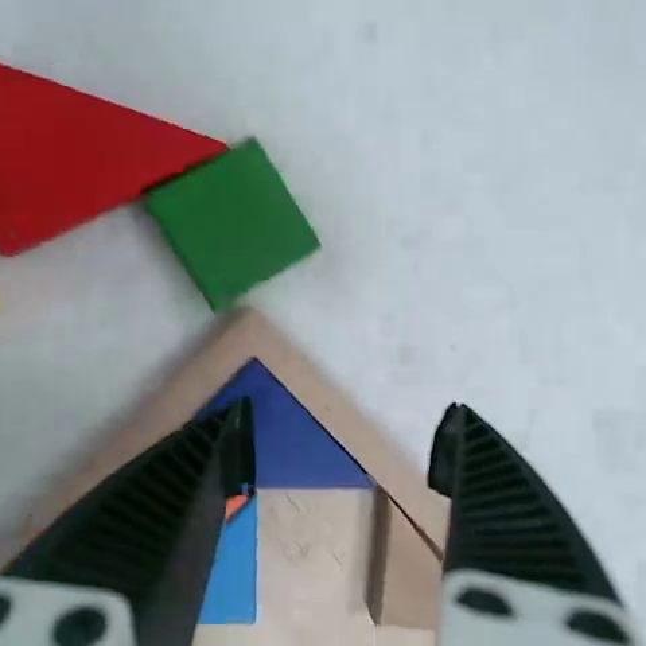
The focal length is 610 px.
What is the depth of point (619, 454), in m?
0.19
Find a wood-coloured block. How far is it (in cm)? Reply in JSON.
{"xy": [403, 580], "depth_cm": 17.4}
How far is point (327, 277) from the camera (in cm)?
17.9
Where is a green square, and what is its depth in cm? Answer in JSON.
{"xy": [232, 222], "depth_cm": 16.6}
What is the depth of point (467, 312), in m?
0.18
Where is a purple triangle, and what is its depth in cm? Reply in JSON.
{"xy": [290, 436], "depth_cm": 17.0}
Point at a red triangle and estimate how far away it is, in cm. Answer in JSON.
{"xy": [28, 141], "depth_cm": 16.3}
